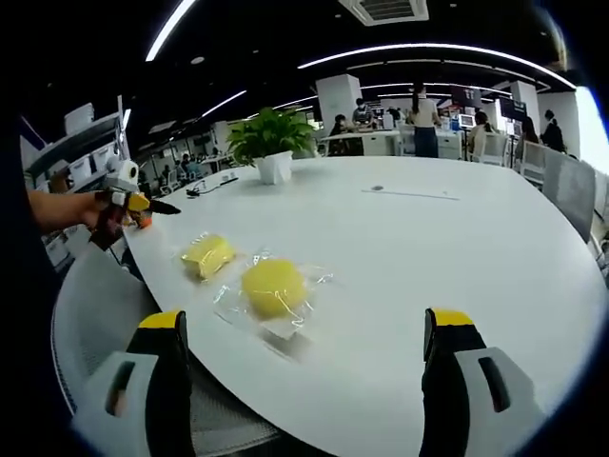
farther from lens, the surface at x=264, y=140 or the table seen at x=447, y=248: The surface at x=264, y=140.
relative depth the surface at x=220, y=130 wrt the surface at x=444, y=298: 5365 mm.
closer to viewer the surface at x=440, y=83 vs the surface at x=419, y=325: The surface at x=419, y=325.
the surface at x=152, y=309 depth (from camera): 268 mm.
the surface at x=424, y=273 observed depth: 249 mm.
d(the surface at x=264, y=140, the table seen at x=447, y=248): 720 mm.
